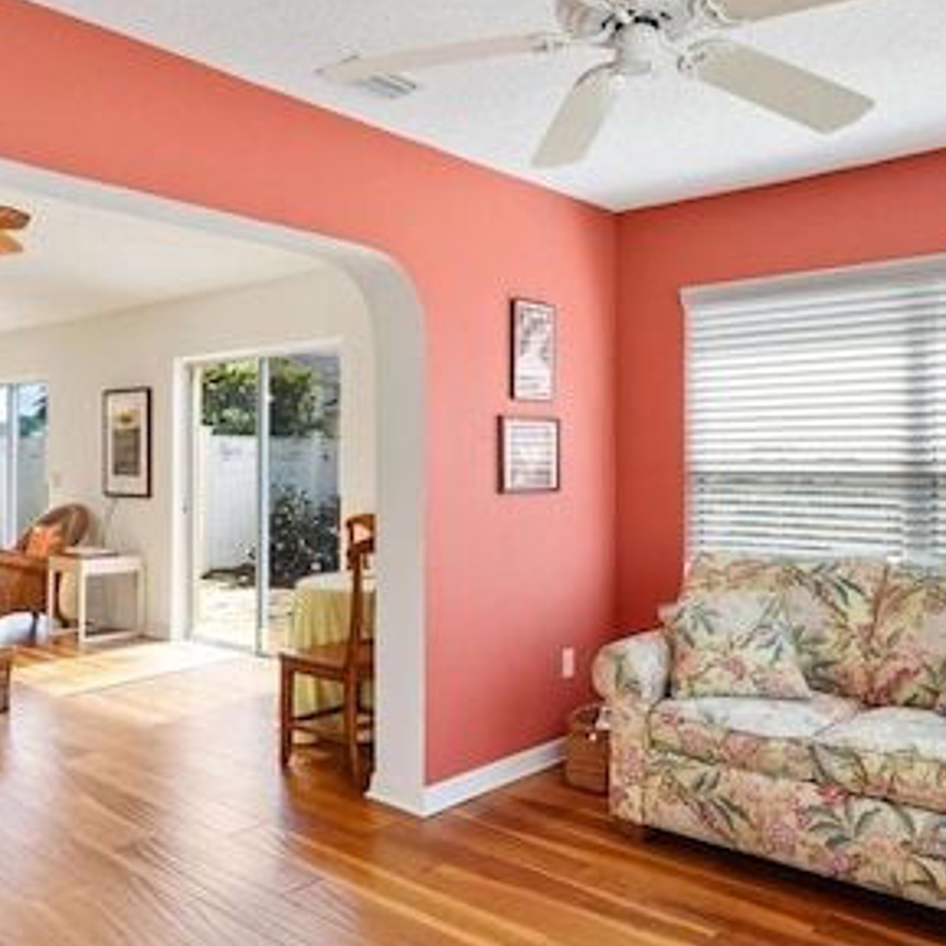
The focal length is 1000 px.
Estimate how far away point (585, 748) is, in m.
3.930
